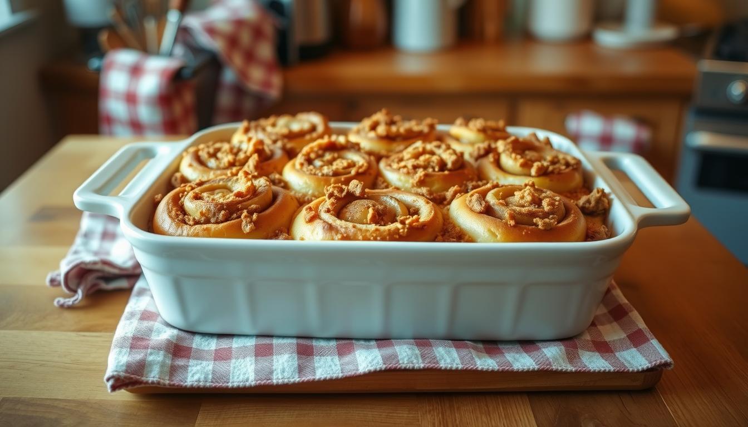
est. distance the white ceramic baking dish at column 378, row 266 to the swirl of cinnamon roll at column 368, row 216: 4 centimeters.
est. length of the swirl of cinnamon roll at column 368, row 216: 9 centimeters.
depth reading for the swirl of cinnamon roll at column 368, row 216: 57 centimeters.
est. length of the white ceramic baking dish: 36 centimeters.
